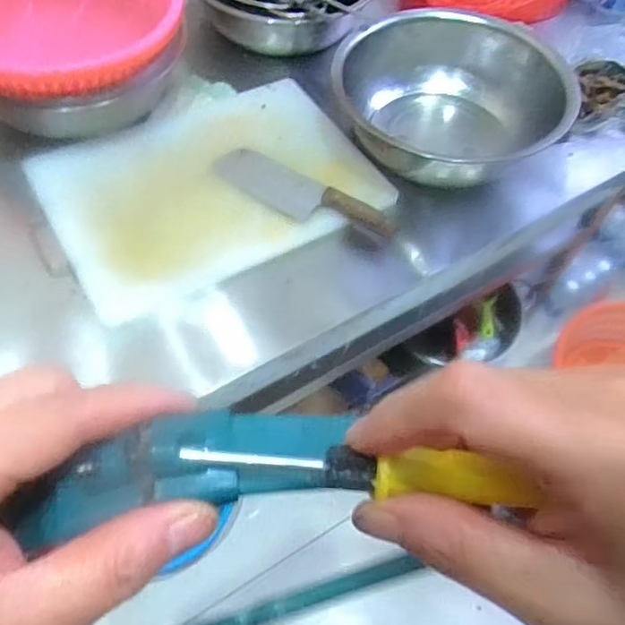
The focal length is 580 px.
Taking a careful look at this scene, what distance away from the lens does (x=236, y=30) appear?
42.40 inches

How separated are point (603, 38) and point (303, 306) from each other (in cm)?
68.5

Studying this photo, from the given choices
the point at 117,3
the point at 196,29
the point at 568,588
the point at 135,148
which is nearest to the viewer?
the point at 568,588

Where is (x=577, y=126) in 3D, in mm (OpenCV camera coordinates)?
(448, -313, 974)

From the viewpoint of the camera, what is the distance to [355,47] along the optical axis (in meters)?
0.96

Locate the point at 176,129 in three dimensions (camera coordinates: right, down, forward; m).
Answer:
(-0.217, -0.293, 0.923)

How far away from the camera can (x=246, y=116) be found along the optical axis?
37.27 inches

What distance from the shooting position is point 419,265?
806 millimetres

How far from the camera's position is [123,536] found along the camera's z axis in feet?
0.51

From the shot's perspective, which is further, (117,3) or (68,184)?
(117,3)

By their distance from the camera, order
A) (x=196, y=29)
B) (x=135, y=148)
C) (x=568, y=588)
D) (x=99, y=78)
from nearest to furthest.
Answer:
1. (x=568, y=588)
2. (x=99, y=78)
3. (x=135, y=148)
4. (x=196, y=29)

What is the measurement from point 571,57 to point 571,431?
1.03m

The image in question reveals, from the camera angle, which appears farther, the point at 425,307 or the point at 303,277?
the point at 425,307

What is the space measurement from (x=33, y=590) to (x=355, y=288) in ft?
2.18

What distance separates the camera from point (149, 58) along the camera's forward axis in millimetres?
812

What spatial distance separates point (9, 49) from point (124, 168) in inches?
11.83

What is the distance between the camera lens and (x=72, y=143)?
0.86 m

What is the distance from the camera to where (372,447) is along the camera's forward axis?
0.541 ft

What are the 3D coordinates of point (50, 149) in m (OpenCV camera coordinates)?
(-0.386, -0.239, 0.851)

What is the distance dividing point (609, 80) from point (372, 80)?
0.41 meters

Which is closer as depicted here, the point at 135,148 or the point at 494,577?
the point at 494,577

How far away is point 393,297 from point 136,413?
24.44 inches

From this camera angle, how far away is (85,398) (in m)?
0.17
